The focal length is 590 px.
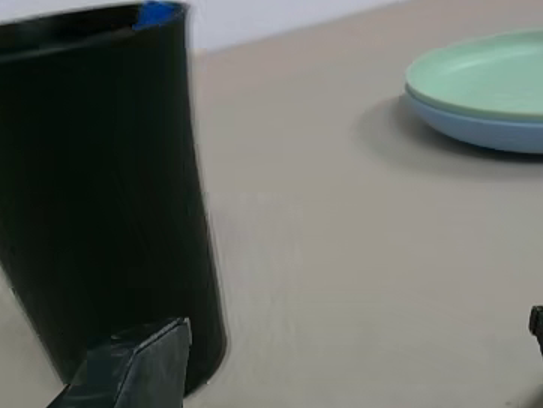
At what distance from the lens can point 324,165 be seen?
0.355 meters

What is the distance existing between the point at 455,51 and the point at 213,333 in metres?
0.321

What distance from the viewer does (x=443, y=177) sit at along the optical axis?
1.041 feet

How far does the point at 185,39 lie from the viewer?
6.99 inches

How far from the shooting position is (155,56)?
0.164m

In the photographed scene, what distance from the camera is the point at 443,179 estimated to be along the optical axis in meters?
0.315

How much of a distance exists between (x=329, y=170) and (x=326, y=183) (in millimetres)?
19

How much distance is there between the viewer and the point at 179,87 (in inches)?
6.93

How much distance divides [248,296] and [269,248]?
0.120 ft

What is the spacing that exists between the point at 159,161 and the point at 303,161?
0.652 ft

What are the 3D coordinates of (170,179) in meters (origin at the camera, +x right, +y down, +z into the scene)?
(-0.030, -0.007, 0.179)

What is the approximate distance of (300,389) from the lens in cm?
19.1

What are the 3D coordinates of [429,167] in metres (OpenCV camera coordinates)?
(0.089, -0.020, 0.332)

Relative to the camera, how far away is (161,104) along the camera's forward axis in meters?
0.170

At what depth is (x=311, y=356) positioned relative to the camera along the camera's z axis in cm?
20.5

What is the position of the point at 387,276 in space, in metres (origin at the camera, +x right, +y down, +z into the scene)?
(0.048, 0.030, 0.242)

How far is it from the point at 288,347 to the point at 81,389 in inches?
5.77
